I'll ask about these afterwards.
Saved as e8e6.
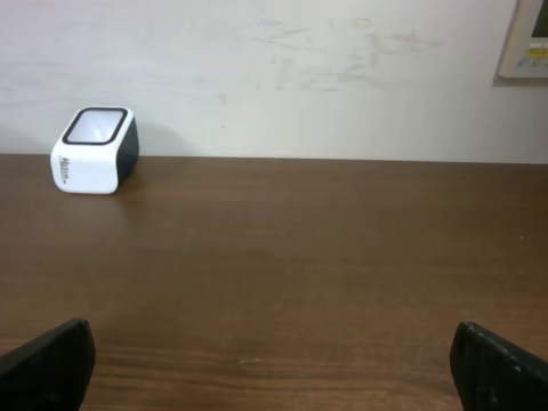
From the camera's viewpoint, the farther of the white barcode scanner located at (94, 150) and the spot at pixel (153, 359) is the white barcode scanner located at (94, 150).
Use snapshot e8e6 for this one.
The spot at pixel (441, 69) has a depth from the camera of 55.7 centimetres.
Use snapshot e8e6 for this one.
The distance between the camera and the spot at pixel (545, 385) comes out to 6.4 centimetres.
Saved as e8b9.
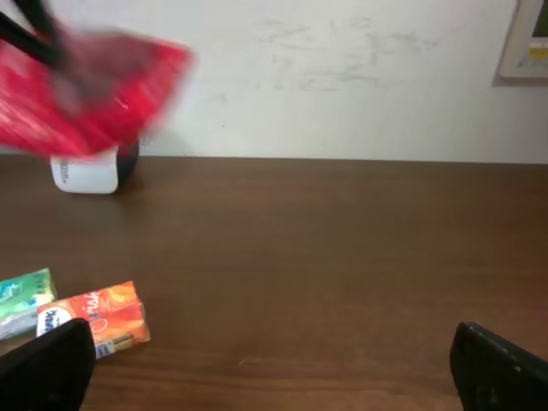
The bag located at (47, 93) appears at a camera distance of 20.4 centimetres.
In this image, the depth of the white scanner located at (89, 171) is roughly 48.9 centimetres.
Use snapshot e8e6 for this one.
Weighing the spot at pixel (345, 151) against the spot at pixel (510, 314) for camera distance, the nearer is the spot at pixel (510, 314).
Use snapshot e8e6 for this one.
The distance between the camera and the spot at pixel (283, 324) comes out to 31.5 centimetres.
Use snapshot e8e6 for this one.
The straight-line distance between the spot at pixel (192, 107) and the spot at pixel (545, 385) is 59.0 centimetres.
